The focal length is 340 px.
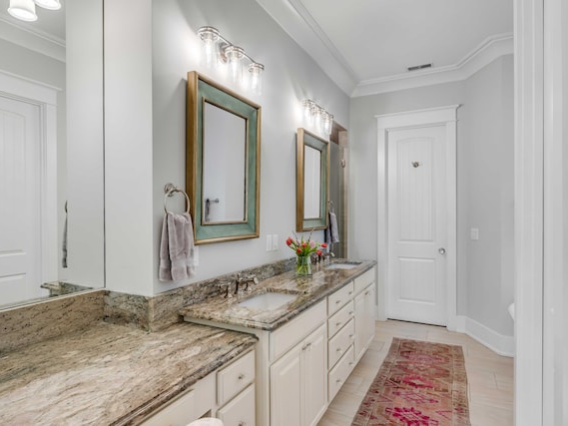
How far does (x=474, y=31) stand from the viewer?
3.04m

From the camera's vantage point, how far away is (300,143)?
2892mm

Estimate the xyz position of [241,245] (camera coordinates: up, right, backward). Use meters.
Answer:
(-0.21, -0.28, -2.19)

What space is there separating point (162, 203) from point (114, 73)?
68 centimetres

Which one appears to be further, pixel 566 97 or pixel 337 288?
pixel 337 288

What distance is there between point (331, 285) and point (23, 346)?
63.6 inches

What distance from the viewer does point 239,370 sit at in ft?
4.48

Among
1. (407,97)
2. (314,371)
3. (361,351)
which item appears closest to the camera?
(314,371)

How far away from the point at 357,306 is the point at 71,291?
2046 millimetres

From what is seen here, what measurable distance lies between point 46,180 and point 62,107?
0.35 metres

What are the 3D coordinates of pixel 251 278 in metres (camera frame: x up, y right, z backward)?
(-0.42, -0.21, -2.16)

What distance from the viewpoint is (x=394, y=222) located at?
4217 mm

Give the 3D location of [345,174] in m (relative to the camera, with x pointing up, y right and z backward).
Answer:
(0.49, 0.77, -4.27)

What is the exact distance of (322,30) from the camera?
9.76 ft

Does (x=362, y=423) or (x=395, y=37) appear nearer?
(x=362, y=423)

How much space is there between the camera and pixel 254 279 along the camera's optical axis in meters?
2.16

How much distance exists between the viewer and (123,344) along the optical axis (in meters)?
1.36

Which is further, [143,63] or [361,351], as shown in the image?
[361,351]

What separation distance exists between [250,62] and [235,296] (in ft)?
4.94

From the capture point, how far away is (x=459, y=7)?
2.67m

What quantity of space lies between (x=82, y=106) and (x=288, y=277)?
64.0 inches

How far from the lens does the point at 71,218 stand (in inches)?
62.1

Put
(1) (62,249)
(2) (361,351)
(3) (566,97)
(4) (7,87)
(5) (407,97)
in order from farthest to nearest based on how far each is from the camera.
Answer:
(5) (407,97)
(2) (361,351)
(1) (62,249)
(4) (7,87)
(3) (566,97)
